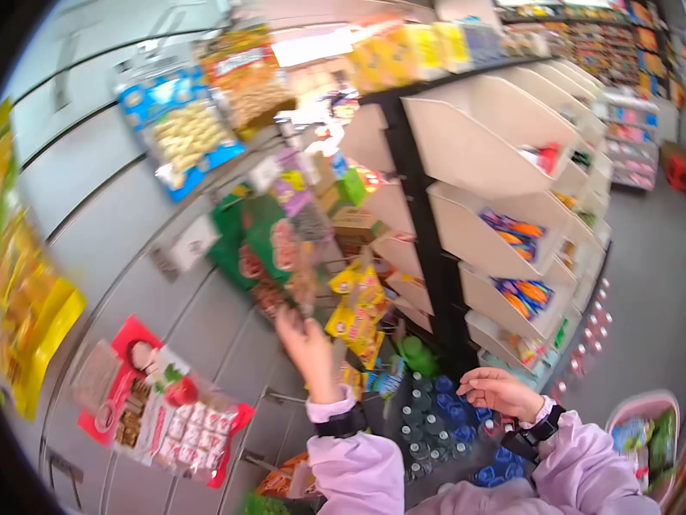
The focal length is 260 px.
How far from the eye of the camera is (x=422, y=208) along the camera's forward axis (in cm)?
54.9

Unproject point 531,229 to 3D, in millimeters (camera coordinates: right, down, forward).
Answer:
(446, -66, 508)

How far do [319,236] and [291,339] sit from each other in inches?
12.71

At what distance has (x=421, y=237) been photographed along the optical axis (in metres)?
0.624

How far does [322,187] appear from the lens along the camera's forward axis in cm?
151.9

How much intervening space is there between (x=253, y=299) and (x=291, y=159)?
0.318 meters

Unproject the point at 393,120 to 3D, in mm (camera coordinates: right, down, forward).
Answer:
(95, -272, 468)

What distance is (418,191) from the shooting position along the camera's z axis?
0.528 meters

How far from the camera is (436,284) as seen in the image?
28.80 inches

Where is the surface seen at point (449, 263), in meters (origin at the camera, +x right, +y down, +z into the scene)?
(0.262, 0.015, 0.616)

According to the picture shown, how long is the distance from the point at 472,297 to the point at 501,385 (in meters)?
0.351

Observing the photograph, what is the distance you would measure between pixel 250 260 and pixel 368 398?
0.277 metres

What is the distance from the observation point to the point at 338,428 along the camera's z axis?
289 mm

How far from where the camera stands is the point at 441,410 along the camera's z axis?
1.001 meters

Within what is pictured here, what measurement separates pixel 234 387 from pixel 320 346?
0.169 meters

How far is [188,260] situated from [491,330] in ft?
2.584

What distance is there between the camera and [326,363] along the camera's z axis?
0.322m

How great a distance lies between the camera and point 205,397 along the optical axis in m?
0.290
